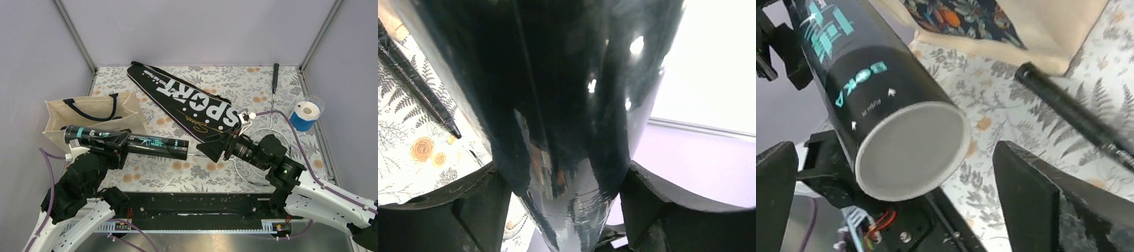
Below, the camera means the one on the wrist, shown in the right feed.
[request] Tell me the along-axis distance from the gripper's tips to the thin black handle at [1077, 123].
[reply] 16.9 centimetres.
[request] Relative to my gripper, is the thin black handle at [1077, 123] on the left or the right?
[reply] Right.
